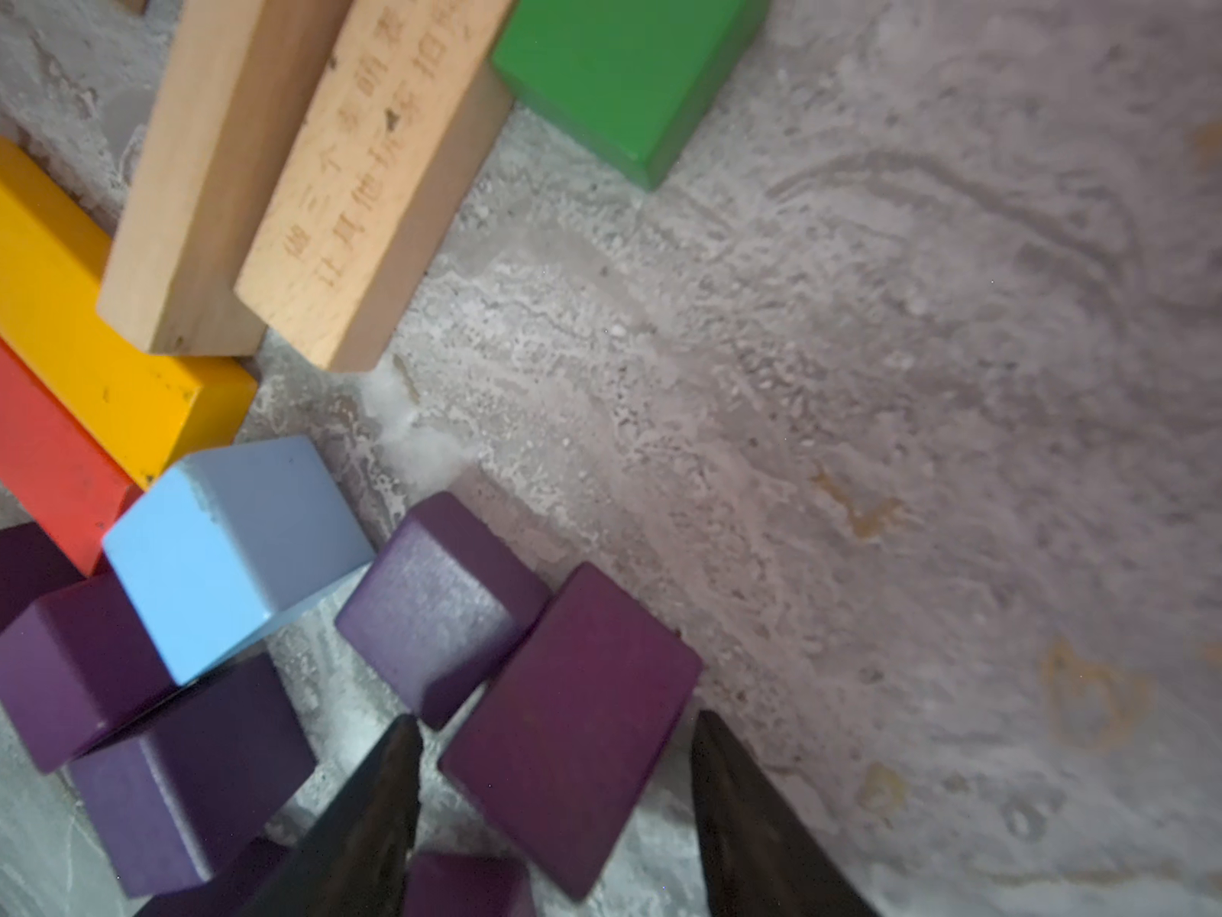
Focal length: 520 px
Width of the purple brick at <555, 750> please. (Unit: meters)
0.029 m.
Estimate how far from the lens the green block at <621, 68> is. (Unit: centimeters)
7.3 cm.
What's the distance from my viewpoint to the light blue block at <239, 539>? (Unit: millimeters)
88 mm.
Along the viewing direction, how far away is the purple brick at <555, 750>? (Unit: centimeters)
8.4 cm.
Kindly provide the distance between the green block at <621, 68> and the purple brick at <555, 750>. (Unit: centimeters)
9.7 cm.
